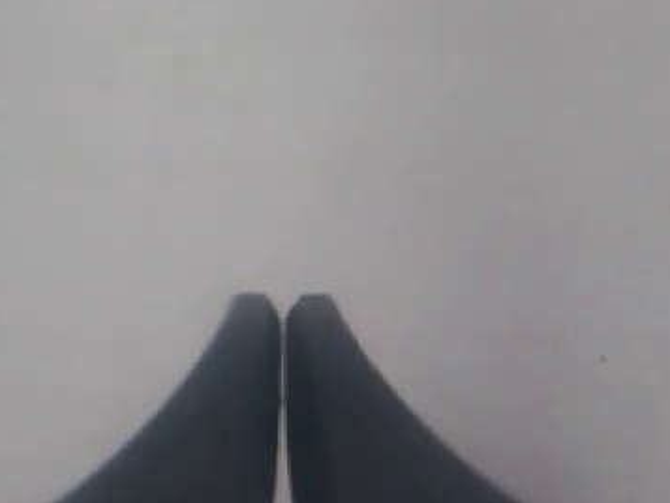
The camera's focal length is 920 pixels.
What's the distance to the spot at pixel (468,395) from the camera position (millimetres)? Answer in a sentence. The spot at pixel (468,395) sits 295 millimetres from the camera.
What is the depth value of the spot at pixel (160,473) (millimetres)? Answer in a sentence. The z-distance from the camera to the spot at pixel (160,473) is 75 millimetres.
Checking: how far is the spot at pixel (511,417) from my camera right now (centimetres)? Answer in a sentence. The estimated depth of the spot at pixel (511,417) from the camera is 29.3 centimetres.
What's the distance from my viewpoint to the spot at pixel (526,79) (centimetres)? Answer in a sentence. The spot at pixel (526,79) has a depth from the camera of 32.5 centimetres.
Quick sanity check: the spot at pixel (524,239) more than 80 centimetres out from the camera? No.
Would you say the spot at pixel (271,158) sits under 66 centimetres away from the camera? Yes.
